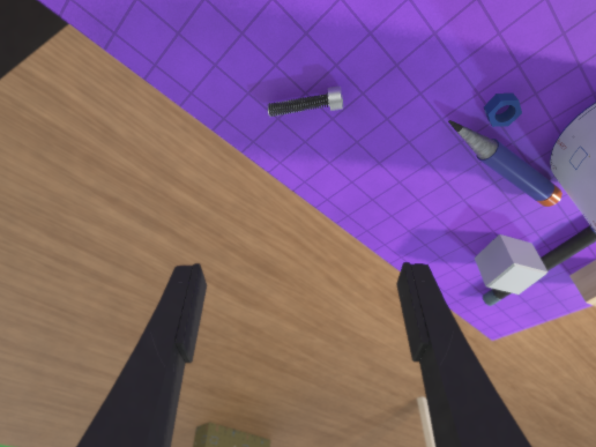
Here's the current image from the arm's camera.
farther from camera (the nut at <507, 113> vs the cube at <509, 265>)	the cube
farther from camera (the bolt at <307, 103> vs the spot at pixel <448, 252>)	the spot at pixel <448, 252>
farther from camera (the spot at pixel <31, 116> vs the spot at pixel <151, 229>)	the spot at pixel <151, 229>
